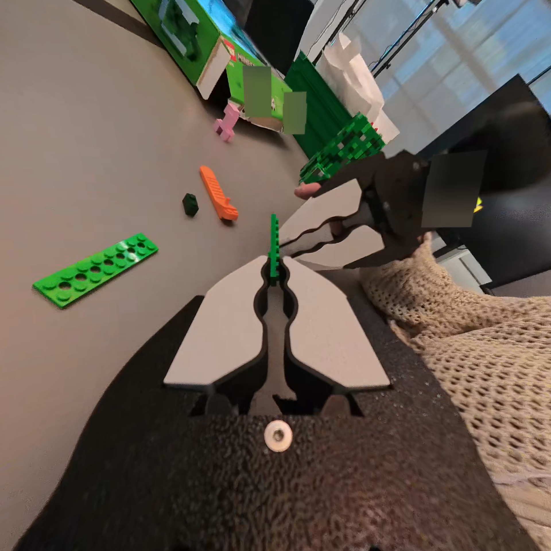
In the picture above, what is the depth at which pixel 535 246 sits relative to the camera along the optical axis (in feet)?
7.140

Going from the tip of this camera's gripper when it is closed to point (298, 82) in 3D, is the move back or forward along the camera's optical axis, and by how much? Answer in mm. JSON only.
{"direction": "forward", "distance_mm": 434}

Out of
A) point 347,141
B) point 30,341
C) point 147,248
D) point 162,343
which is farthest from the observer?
point 347,141

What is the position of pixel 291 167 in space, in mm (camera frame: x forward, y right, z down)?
(466, 32, -217)

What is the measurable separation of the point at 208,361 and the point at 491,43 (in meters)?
4.715

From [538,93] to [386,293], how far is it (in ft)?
14.541

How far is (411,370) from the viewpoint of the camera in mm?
68

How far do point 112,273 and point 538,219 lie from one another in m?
3.229

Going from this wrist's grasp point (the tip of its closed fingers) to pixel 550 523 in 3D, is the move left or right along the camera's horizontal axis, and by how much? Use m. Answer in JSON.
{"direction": "right", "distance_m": 0.156}

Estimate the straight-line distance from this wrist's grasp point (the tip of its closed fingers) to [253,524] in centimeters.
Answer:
11.7

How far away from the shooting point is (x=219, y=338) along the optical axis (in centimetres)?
7.7

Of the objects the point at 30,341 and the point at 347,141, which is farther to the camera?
the point at 347,141

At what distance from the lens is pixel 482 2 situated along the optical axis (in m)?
2.711

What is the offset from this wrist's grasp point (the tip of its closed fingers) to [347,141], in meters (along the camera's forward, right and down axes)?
(0.252, 0.123, -0.220)

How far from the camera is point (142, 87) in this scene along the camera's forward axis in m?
0.256

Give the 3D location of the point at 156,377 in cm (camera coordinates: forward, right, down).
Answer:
(6.5, -3.3, 2.9)

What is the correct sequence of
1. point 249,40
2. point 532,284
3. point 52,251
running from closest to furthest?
point 52,251
point 249,40
point 532,284

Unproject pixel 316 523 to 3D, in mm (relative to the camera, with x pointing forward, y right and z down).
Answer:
(39, 7, 42)

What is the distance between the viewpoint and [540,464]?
0.487 feet

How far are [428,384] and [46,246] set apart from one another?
0.177 m

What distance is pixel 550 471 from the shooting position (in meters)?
0.145

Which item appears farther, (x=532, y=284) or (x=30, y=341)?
(x=532, y=284)

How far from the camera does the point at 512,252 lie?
7.397 feet

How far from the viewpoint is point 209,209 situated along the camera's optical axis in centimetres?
22.5

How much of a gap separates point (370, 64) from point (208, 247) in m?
4.583

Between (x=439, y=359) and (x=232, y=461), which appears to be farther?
(x=439, y=359)

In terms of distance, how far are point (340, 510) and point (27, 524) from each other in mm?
108
